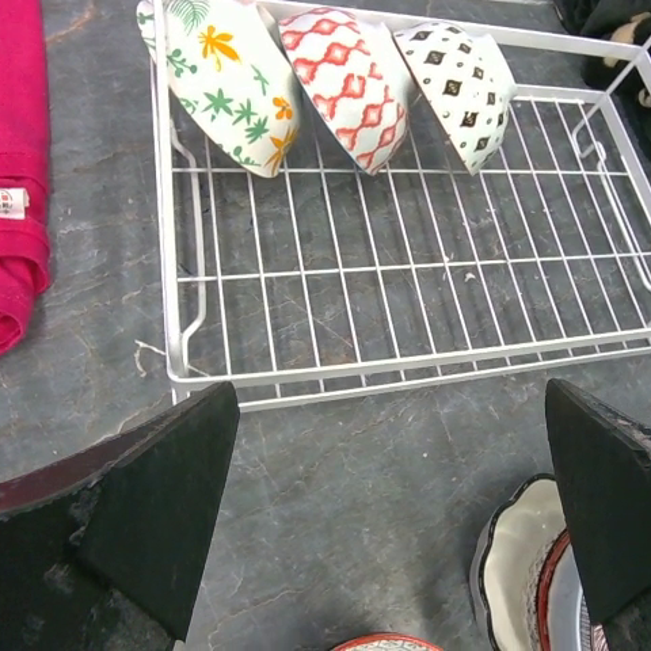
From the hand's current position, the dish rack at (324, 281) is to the left.
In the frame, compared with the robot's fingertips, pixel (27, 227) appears higher.
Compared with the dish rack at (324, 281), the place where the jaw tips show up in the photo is lower.
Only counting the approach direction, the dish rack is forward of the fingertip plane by 19.9cm.
